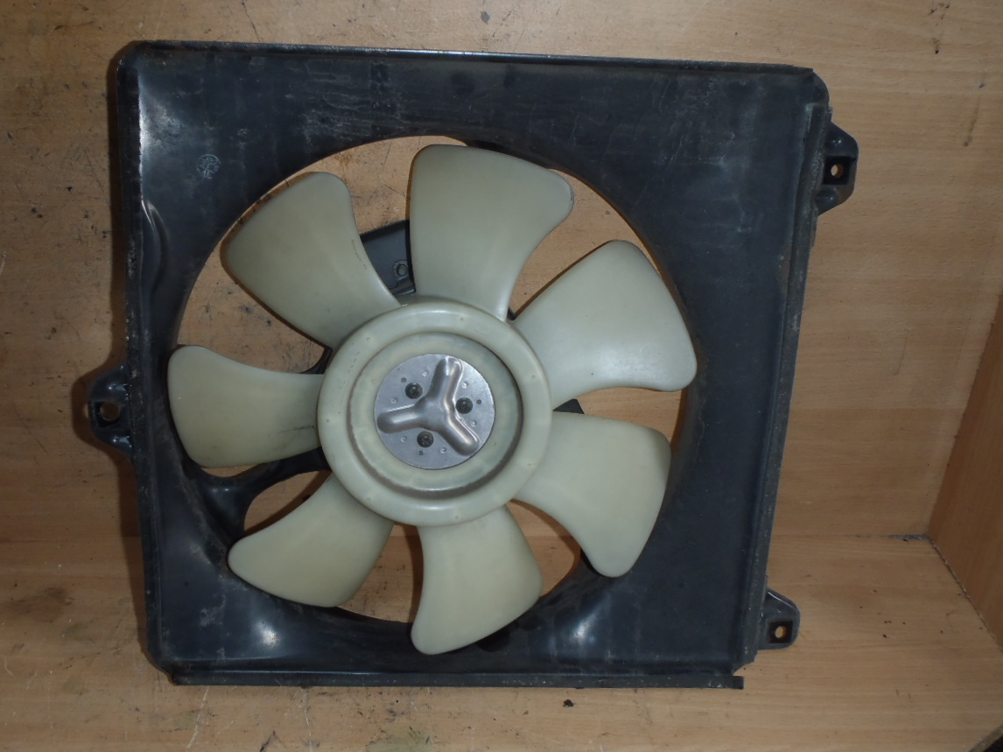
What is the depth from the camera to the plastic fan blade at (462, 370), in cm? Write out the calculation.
Edge pixels: (169, 370), (695, 370)
Real span across the line of sight ~ 32.9 cm
Span in pixels = 695 - 169 = 526 px
Focal length ~ 910 px
Depth = focal length * real span / span in pixels = 910 * 32.9 / 526 = 56.9 cm
